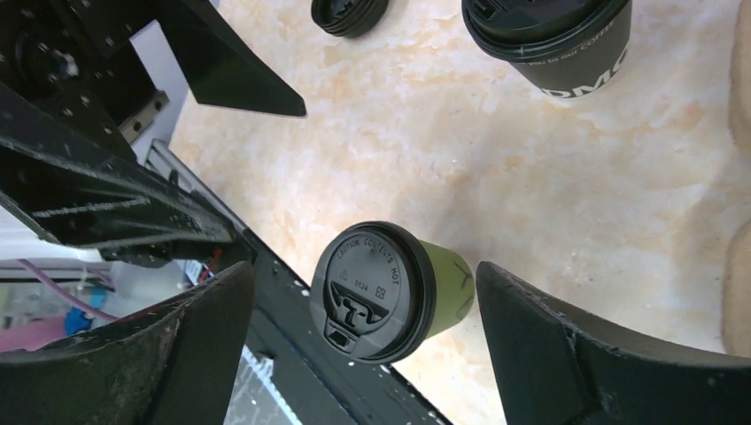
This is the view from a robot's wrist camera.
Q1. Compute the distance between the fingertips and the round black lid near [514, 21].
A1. It measures 14.7 centimeters.

